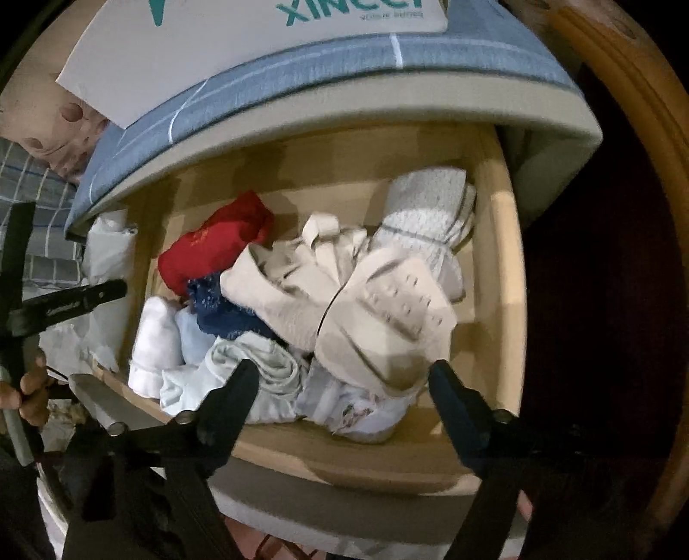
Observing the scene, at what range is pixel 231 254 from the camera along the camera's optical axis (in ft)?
0.745

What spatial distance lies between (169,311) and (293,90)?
0.213 metres

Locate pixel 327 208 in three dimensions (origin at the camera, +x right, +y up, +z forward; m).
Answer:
(-0.013, 0.086, 0.267)

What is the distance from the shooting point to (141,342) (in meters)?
0.194

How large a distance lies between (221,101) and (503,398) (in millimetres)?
236

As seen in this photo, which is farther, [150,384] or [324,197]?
[324,197]

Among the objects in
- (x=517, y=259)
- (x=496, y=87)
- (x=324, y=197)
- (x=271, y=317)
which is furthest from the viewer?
(x=324, y=197)

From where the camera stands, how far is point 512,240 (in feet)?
0.439

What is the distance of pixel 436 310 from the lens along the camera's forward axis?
140mm

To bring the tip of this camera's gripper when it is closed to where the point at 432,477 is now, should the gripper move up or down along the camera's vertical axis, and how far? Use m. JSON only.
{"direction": "down", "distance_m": 0.077}

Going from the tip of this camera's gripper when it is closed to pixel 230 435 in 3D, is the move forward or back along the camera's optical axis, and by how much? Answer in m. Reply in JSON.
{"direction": "back", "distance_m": 0.052}

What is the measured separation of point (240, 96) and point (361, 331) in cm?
15.2

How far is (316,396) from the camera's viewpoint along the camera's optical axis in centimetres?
18.2

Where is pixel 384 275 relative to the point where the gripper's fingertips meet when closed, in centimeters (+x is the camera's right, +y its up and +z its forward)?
(2.3, 4.5, 1.3)

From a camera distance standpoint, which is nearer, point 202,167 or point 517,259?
point 517,259

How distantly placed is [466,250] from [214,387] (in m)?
0.235

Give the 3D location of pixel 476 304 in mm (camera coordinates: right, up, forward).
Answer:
(113, -11, 198)

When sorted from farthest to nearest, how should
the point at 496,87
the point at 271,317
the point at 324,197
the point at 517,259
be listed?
the point at 324,197 → the point at 271,317 → the point at 517,259 → the point at 496,87

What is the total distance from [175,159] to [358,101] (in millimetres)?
116

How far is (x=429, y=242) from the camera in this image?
18.6 cm

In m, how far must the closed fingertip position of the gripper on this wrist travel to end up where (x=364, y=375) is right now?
0.028

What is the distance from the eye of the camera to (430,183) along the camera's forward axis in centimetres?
18.1

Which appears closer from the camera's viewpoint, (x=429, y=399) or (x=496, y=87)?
(x=496, y=87)

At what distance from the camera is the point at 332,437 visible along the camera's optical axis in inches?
7.44

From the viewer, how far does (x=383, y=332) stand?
5.70 inches

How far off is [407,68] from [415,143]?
16.6 centimetres

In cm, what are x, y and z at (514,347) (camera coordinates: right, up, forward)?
(9.8, -3.2, 12.3)
